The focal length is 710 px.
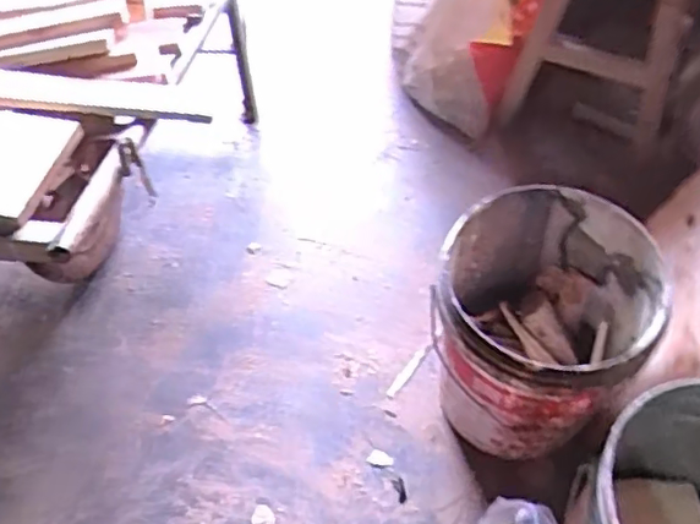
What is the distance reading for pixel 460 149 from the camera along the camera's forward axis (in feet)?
5.21

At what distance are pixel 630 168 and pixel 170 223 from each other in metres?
1.06

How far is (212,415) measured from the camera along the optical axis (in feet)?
4.20

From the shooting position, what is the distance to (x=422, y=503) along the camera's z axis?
45.62 inches

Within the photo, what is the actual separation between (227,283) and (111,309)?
0.23m

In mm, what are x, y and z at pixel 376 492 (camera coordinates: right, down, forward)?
(44, 384, 1184)

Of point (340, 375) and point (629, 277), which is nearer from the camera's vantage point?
point (629, 277)

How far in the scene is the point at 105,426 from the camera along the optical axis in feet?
4.23

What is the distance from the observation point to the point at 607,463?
2.745 feet

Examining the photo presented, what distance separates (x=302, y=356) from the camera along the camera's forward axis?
4.375ft

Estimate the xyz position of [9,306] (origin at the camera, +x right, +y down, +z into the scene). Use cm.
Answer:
(-69.5, 9.1, 145.0)

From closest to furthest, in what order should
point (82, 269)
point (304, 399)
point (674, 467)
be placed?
point (674, 467) → point (304, 399) → point (82, 269)

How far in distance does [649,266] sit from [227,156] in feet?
3.51

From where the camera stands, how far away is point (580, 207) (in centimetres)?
103.6

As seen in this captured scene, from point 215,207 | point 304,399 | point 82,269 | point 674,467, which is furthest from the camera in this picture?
point 215,207

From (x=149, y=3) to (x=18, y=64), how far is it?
329mm

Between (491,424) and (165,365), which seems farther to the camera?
(165,365)

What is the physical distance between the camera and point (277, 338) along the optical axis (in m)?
1.36

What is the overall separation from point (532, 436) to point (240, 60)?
1095 millimetres

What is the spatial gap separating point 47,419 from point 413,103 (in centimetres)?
105.1

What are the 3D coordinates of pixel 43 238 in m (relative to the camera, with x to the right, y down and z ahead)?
(-0.394, -0.031, 0.915)

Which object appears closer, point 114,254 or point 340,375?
point 340,375

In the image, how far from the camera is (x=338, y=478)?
1.21 meters
